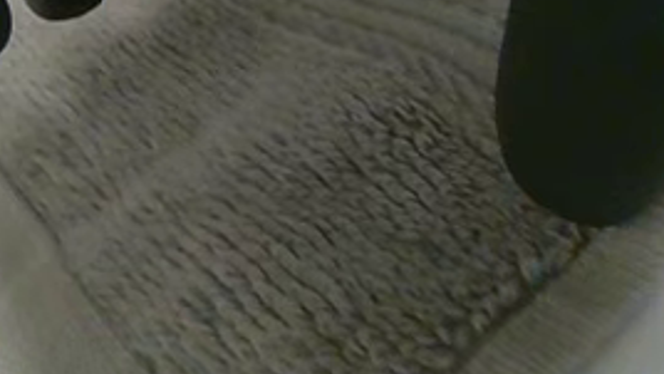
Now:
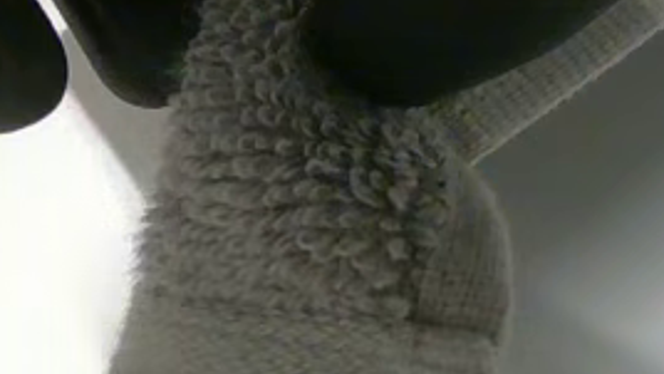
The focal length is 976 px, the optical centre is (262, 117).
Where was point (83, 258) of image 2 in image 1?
out of view
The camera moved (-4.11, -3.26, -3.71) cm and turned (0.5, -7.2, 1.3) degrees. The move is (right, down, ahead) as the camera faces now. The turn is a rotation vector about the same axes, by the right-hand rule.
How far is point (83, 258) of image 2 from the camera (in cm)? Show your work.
Same point in image 1: out of view, so can't triangulate
Depth ≈ 30.9 cm
